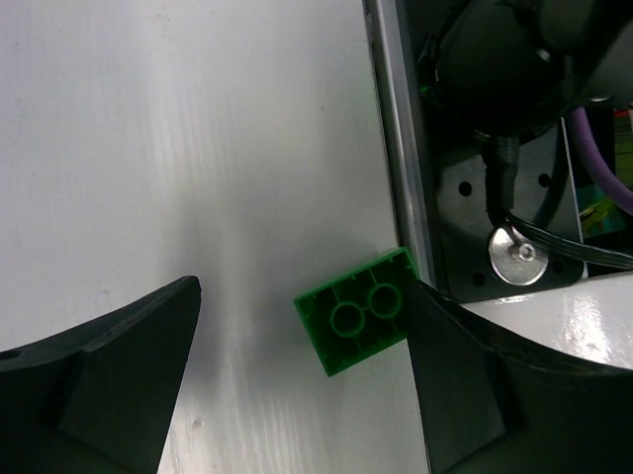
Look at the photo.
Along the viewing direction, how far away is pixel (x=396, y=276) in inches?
6.0 inches
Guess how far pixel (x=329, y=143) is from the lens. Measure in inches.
6.6 inches
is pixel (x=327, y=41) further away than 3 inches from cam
Yes
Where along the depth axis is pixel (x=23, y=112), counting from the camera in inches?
5.8 inches
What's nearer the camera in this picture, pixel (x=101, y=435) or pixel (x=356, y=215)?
Pixel (x=101, y=435)
